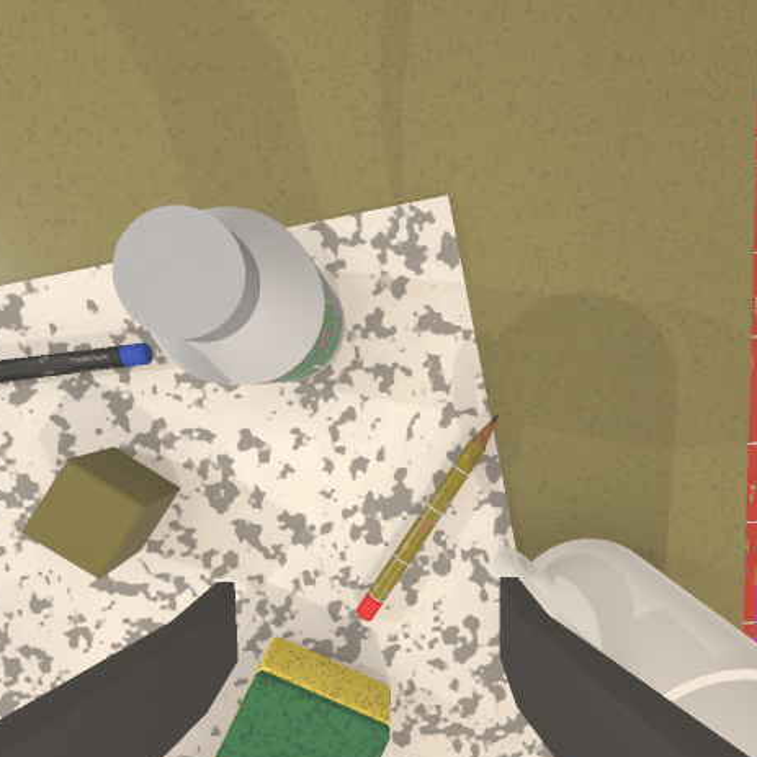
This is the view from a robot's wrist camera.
(1) Starting from the current fingertip position, how should the arm move in the gripper frame to reach the mug in millimetres?
Solution: right 92; down 25; forward 26
(2) Starting from the current fingertip position, how should the arm move in the gripper frame to reach the cube at (x=100, y=510) in millimetres?
Solution: left 115; up 2; forward 85
(3) Starting from the current fingertip position, how should the arm move in the gripper frame to reach the bottle in millimetres?
Solution: left 32; up 75; forward 5
